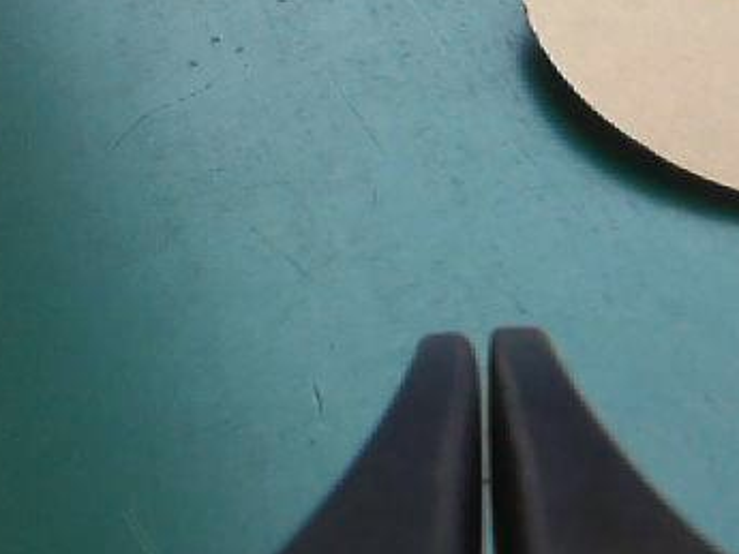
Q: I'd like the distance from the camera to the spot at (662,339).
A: 306 mm
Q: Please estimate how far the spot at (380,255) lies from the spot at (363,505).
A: 244 mm
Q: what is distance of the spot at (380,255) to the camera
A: 328 mm
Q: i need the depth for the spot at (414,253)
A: 328 mm
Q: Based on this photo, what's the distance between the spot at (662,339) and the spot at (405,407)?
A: 221 mm
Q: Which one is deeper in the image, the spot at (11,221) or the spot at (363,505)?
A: the spot at (11,221)
